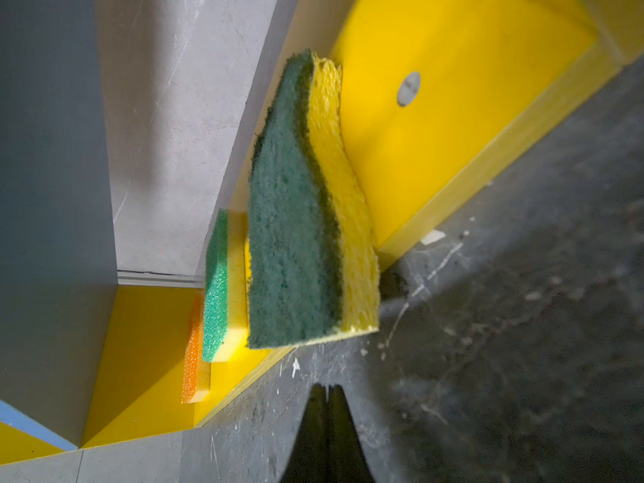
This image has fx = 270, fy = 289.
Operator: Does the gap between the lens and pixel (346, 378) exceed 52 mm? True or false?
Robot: true
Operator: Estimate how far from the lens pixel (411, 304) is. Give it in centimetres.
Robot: 8.9 cm, roughly.
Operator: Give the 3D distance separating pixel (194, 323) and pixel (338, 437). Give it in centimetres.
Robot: About 32.2 cm.
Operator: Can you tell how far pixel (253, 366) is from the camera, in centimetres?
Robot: 18.4 cm, roughly.
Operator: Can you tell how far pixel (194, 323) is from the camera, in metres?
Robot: It's 0.342 m away.
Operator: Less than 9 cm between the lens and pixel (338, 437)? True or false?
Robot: true
